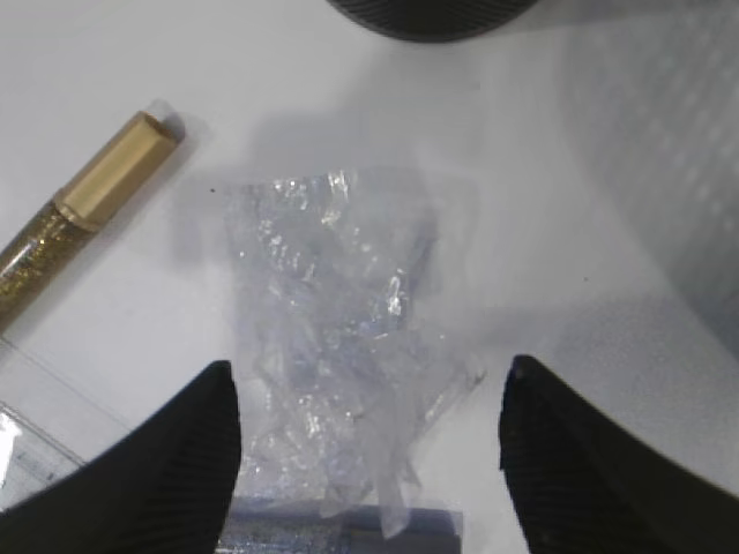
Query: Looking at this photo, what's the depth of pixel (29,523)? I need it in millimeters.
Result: 66mm.
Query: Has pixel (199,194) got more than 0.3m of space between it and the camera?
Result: Nope.
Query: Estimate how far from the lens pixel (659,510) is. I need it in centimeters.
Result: 6.7cm.
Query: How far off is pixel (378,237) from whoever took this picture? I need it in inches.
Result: 6.1in.
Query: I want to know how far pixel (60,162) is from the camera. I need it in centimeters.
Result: 16.0cm.
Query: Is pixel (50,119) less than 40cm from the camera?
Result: Yep.
